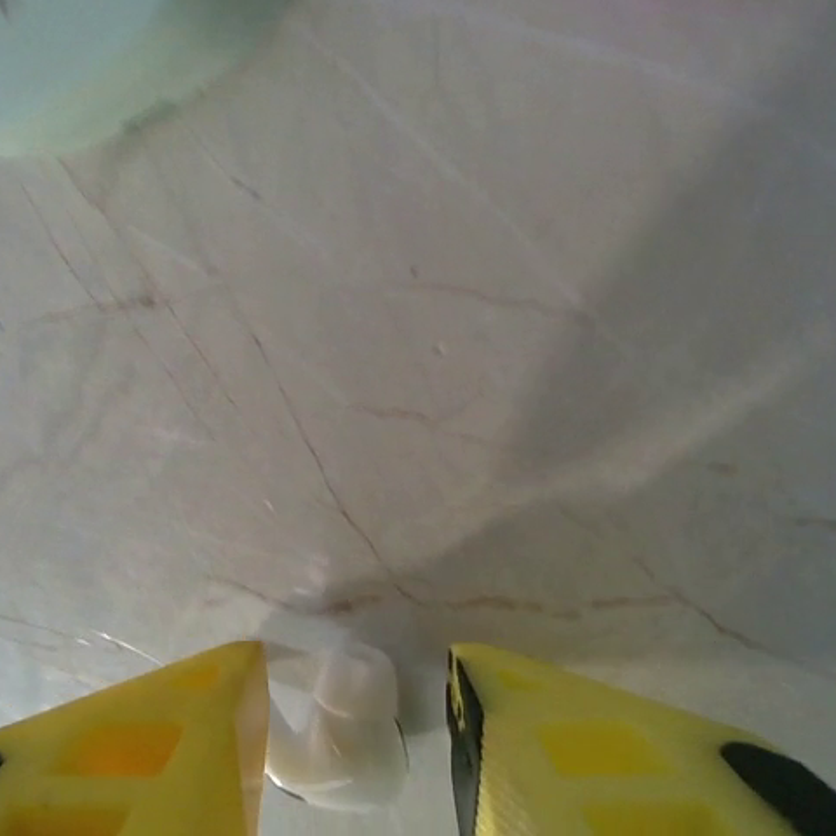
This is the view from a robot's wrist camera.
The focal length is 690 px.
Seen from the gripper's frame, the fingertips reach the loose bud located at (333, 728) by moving 0.1 inches left, 0.5 inches down and 0.1 inches forward.
